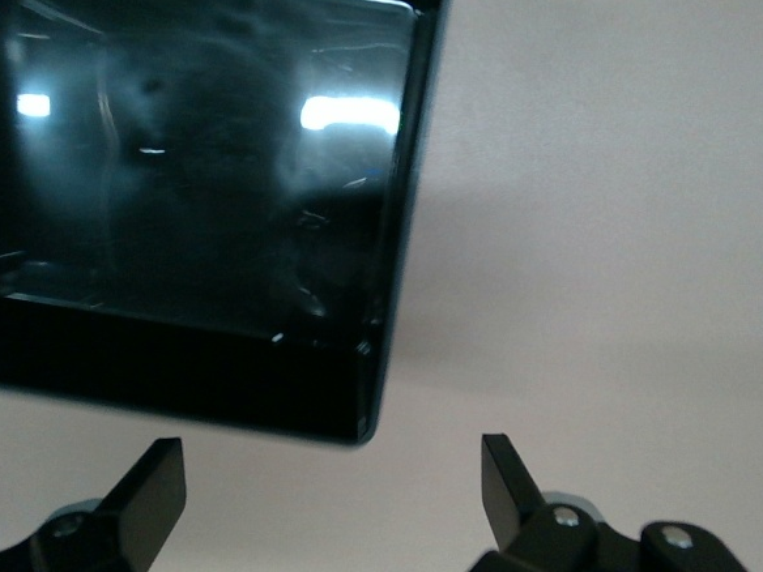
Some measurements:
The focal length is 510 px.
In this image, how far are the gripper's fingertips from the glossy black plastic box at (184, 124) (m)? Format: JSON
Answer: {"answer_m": 0.238}
